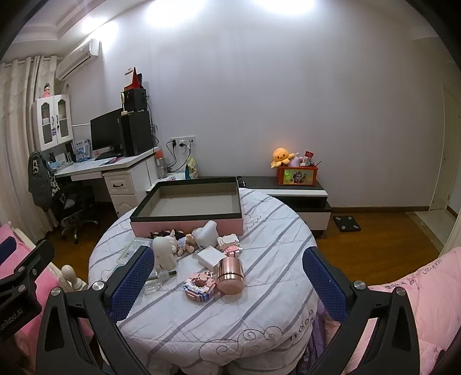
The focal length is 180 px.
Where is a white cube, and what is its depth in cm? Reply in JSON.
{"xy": [211, 257], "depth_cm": 32.7}
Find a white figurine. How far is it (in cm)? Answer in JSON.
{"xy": [163, 252], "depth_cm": 30.2}
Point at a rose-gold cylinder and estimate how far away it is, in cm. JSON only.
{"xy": [230, 274], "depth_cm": 26.7}
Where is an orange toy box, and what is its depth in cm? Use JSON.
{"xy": [297, 176], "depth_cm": 135.2}
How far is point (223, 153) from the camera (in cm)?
156.6
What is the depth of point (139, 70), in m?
1.26
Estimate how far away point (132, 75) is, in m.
1.08
